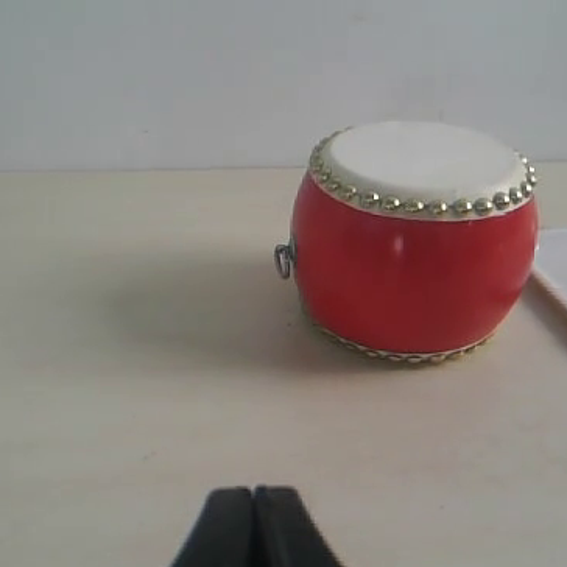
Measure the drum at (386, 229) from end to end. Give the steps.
Physical span ≈ 13.3 cm
Edge pixels: (297, 196), (525, 281)
Apparent span = √((525 - 297)² + (281 - 196)²) = 243 px
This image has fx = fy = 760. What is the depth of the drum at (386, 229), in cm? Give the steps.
Distance from the camera = focal length × physical span / apparent span = 760 × 13.3 / 243 = 41.6 cm
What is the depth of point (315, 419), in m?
0.40
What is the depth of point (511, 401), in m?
0.41
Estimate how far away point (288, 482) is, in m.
0.36
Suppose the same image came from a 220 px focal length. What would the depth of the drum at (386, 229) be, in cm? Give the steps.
Distance from the camera = focal length × physical span / apparent span = 220 × 13.3 / 243 = 12.0 cm
